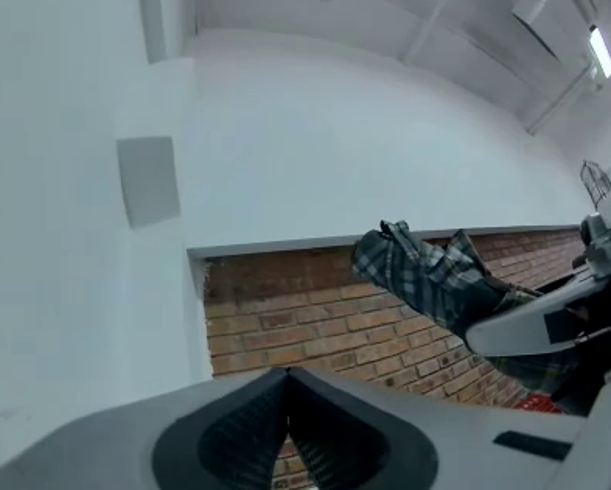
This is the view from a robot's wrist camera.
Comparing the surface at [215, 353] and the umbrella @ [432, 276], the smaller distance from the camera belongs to the umbrella @ [432, 276].
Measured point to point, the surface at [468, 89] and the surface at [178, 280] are 3374 millimeters apart.
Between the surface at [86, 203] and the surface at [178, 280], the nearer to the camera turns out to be the surface at [86, 203].
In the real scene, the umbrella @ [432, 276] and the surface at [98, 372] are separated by 555 millimeters, point to point.
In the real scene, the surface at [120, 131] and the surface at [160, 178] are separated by 175 millimeters, point to point.
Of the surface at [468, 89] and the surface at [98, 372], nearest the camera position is the surface at [98, 372].
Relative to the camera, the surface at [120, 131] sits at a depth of 478 millimeters.
